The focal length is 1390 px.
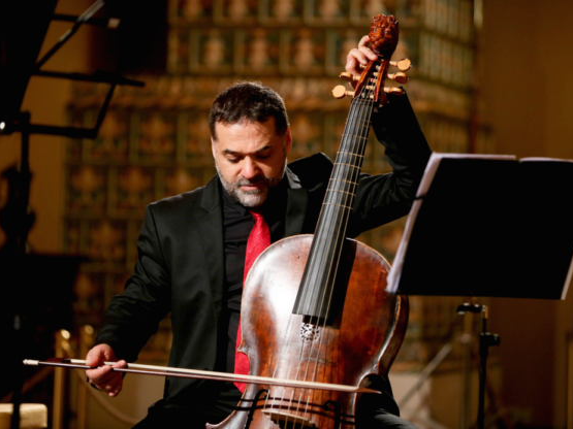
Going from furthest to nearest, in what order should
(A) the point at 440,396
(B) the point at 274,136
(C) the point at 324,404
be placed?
(A) the point at 440,396 > (B) the point at 274,136 > (C) the point at 324,404

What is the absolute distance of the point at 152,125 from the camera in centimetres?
923

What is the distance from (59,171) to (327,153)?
1.82 m

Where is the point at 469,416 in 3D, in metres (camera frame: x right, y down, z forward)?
(1.02, 1.12, 7.75)

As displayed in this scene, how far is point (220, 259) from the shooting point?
165 inches

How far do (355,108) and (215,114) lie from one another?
541mm

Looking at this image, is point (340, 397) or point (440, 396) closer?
point (340, 397)

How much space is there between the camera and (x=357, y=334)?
3.43m

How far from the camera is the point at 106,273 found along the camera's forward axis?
916cm

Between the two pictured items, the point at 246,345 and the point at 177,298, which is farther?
the point at 177,298

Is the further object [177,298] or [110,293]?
[110,293]

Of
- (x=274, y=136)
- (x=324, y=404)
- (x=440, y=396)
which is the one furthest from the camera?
(x=440, y=396)

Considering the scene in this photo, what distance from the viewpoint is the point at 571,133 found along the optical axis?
385 inches

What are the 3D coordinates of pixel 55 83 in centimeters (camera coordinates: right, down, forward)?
(-155, -88, 931)

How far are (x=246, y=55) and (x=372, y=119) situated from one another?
502cm

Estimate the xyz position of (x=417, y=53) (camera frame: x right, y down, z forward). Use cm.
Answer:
(81, -100, 861)

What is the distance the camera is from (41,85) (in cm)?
927

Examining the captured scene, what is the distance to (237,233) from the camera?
4426mm

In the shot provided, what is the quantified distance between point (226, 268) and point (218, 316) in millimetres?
227

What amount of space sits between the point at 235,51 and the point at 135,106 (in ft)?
2.48

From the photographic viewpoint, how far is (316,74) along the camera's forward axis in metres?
8.96

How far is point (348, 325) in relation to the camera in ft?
11.3

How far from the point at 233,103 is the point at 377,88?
512mm
